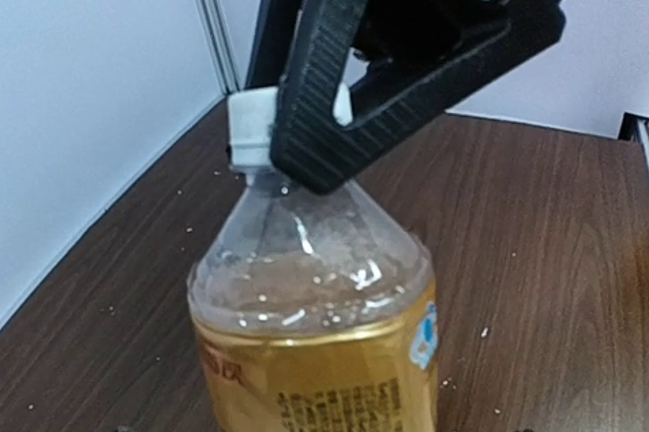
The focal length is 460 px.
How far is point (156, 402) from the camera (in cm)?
37.8
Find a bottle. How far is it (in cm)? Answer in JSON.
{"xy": [311, 290], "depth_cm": 9.2}
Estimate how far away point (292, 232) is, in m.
0.096
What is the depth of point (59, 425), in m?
0.365
